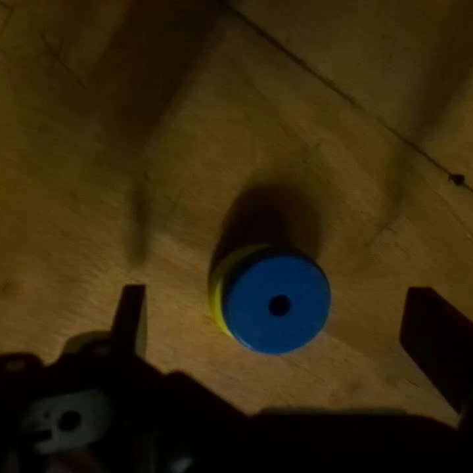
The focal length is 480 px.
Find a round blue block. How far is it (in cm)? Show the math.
Position in the image: (276, 294)
Edge pixels: (223, 298), (328, 308)
Span in pixels = sqrt((328 - 223)**2 + (308 - 298)**2) = 105 px
True span ~ 3.5 cm
Distance from the camera = focal length * true span / span in pixels = 480 * 3.5 / 105 = 16.0 cm
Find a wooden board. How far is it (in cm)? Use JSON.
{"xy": [14, 175], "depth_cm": 15.9}
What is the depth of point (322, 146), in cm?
16.7
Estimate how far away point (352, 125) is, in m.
0.166
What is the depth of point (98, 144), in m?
0.159
